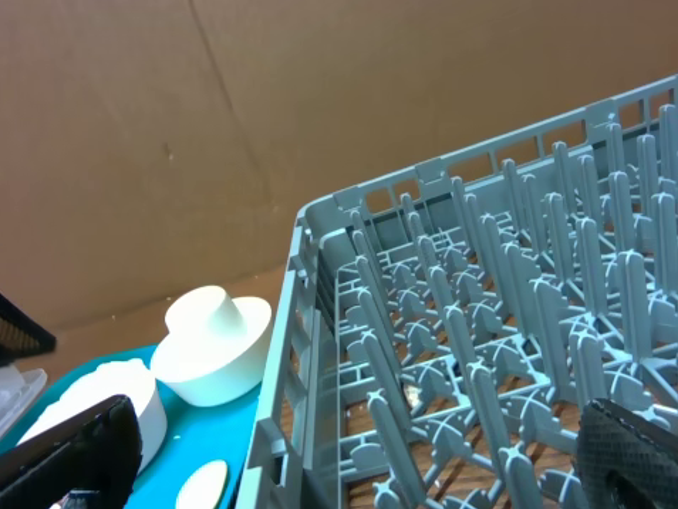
In this image, the depth of pixel (144, 31) is roughly 53.1 cm.
The range from the camera to pixel (364, 249) is 48.3 cm.
In camera coordinates, pixel (475, 451) has a depth of 28.2 cm.
Between pixel (444, 147) and pixel (465, 339), the one closer to the camera is pixel (465, 339).
Of pixel (132, 395) and pixel (385, 33), the one in front from the camera's view is pixel (132, 395).
